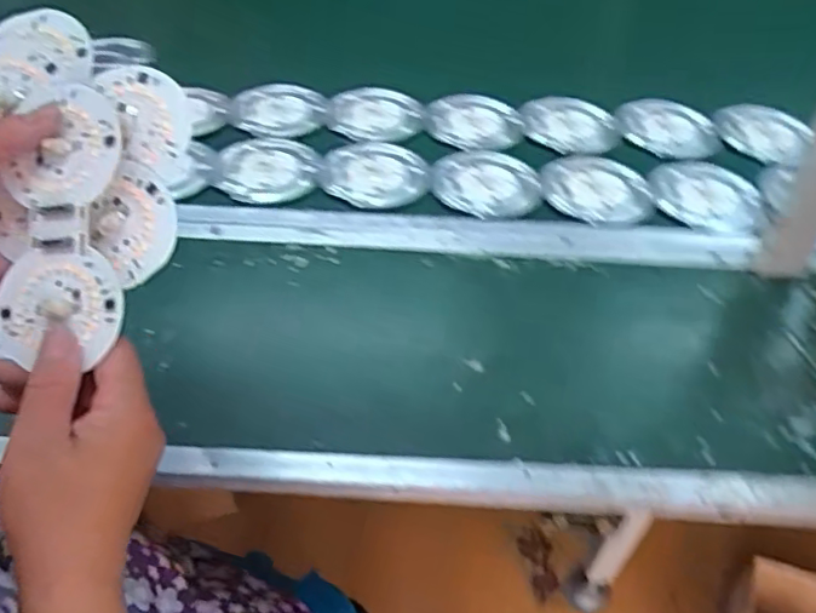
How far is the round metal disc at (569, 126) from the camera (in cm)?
77.4
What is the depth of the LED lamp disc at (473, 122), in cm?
76.6
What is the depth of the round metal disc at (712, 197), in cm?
68.8
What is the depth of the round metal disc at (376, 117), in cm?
77.5
